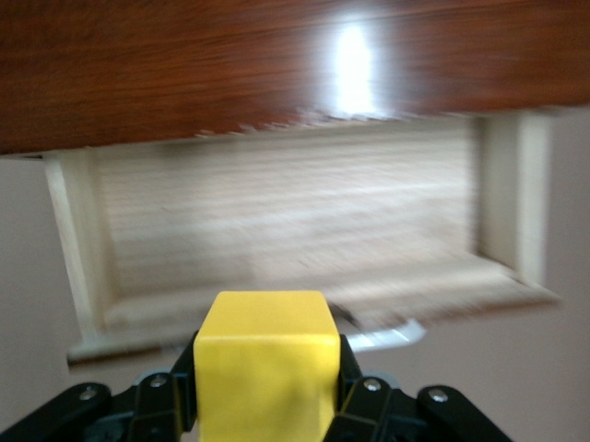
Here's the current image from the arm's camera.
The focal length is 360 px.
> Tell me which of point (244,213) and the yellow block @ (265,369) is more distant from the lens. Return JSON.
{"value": "point (244,213)"}
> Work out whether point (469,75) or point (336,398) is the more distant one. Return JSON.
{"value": "point (469,75)"}
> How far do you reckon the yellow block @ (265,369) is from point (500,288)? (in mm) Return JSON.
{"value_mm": 210}
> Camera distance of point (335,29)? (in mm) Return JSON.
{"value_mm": 172}
